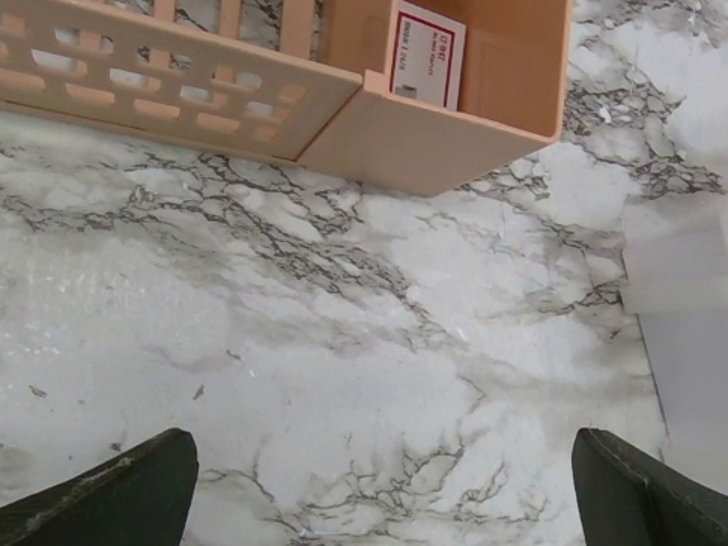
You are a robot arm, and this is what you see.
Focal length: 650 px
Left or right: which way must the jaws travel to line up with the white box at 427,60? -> Going by the photo, right.
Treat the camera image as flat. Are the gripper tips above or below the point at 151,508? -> In the camera image, the gripper tips are above the point at 151,508.
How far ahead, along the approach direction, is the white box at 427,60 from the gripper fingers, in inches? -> That'd be 7.5in.
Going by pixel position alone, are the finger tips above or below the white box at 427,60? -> The finger tips appear below the white box at 427,60 in the 2D image.
